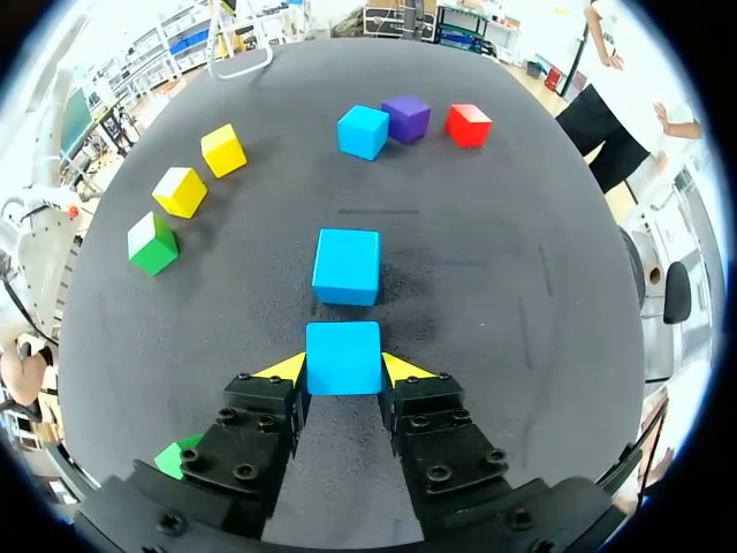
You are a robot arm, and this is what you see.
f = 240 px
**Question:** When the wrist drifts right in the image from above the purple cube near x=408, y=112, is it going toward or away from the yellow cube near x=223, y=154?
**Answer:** Away from.

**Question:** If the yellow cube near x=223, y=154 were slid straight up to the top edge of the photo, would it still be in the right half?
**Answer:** No.

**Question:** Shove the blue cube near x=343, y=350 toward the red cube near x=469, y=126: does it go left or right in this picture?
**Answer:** Right.

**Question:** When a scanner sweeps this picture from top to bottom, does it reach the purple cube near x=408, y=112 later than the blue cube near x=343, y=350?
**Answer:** No.

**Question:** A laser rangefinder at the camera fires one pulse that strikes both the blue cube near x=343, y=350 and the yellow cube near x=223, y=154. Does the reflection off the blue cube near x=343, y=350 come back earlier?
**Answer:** Yes.

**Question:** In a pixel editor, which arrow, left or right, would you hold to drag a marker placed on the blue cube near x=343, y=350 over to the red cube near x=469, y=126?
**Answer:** Right.

